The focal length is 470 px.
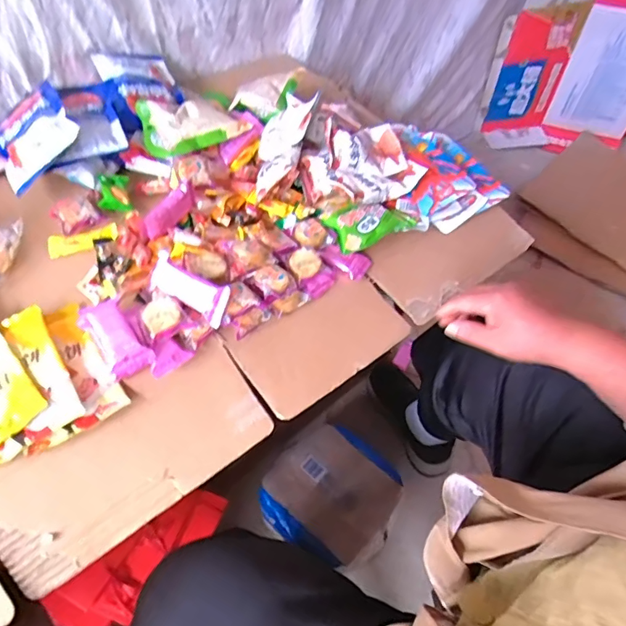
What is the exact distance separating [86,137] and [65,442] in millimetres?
419

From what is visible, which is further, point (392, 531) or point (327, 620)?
point (392, 531)

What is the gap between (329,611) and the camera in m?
0.42

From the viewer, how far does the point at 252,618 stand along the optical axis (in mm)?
382

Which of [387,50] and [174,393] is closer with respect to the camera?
[174,393]

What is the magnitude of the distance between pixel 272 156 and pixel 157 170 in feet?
0.55

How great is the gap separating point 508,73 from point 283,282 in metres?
1.28

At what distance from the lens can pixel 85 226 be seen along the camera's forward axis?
2.039 ft

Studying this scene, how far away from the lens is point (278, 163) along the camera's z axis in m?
0.69

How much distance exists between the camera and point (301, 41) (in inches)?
38.74

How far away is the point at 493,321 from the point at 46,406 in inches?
18.37

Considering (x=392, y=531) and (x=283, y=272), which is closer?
(x=283, y=272)

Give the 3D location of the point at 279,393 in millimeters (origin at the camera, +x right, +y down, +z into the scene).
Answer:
(-38, 92, 536)

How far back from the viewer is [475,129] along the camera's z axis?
1622mm

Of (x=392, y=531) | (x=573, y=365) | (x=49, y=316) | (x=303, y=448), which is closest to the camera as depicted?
(x=573, y=365)

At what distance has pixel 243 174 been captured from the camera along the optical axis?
2.323ft

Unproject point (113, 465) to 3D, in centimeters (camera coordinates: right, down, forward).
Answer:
(-19.8, 15.3, 46.7)

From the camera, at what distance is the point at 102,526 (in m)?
0.45

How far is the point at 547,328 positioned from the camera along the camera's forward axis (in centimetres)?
49.0

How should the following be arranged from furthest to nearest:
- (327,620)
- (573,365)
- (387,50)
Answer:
(387,50)
(573,365)
(327,620)

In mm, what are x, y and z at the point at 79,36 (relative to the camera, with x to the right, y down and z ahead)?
(-347, -411, 730)

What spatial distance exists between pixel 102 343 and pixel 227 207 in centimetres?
27.0

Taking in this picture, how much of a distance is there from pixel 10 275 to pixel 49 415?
0.21m
